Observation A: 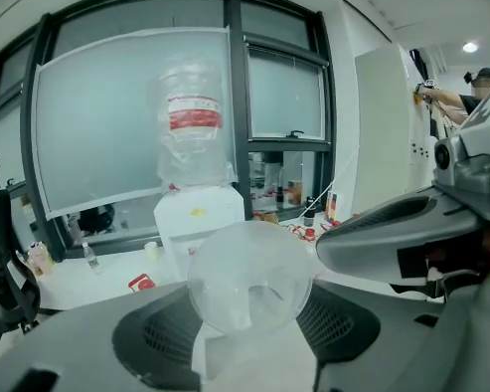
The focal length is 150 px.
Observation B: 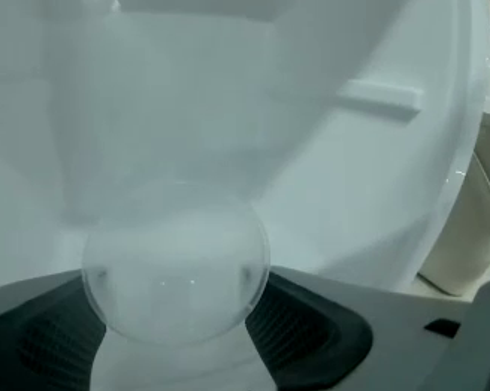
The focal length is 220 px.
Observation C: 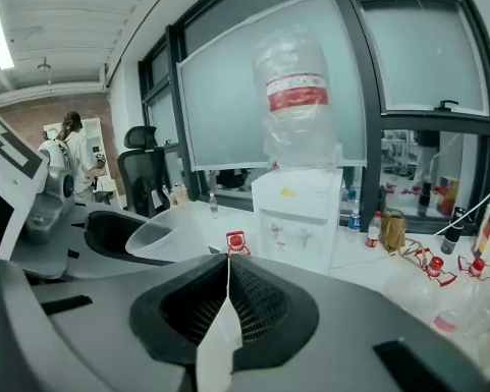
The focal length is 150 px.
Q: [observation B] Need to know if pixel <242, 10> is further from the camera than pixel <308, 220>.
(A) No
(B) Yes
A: A
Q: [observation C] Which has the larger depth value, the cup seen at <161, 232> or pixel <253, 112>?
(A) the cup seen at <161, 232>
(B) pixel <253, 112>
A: B
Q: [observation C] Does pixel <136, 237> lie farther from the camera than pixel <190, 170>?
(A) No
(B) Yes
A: A
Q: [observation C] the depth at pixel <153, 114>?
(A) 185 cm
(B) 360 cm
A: A
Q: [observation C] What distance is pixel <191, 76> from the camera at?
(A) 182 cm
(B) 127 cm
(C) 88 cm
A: B
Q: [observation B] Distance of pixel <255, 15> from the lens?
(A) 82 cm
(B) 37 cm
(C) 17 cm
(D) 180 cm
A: C
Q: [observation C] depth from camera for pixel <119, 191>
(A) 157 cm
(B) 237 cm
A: B
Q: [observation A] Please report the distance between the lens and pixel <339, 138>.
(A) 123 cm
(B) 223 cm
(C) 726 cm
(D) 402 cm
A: A
